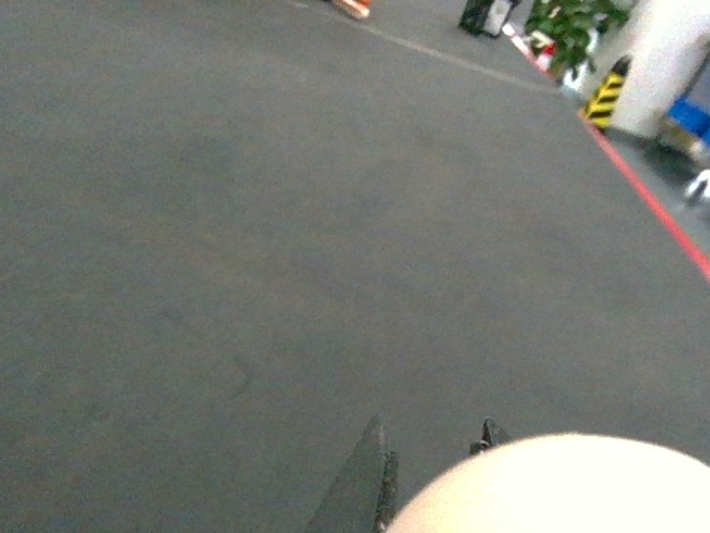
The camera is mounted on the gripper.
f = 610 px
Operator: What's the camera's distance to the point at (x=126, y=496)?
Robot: 13.4 in
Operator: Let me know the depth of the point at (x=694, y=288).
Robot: 32.7 in
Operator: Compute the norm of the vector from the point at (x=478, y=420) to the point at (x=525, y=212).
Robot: 17.9 in
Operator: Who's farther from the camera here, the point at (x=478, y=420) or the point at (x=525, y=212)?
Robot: The point at (x=525, y=212)
